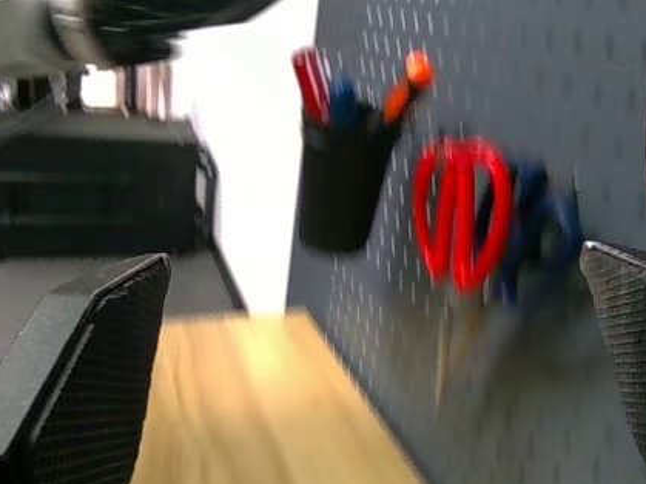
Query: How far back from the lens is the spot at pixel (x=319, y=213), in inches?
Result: Somewhere near 19 inches.
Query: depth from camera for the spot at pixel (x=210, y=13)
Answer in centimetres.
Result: That's 39 centimetres.
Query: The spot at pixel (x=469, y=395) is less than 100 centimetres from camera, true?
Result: yes
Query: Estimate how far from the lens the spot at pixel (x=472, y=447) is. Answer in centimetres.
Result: That's 47 centimetres.
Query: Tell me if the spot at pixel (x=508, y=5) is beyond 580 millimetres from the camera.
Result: no
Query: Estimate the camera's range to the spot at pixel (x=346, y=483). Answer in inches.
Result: About 20 inches from the camera.
